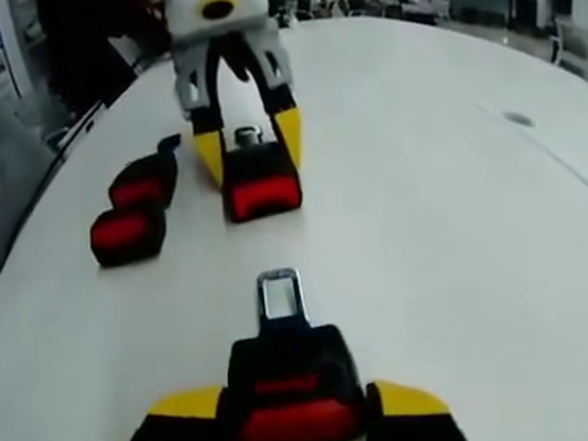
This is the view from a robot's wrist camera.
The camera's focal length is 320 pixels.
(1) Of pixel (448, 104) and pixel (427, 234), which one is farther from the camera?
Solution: pixel (448, 104)
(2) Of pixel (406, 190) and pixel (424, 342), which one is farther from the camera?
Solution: pixel (406, 190)
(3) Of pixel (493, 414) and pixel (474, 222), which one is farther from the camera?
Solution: pixel (474, 222)
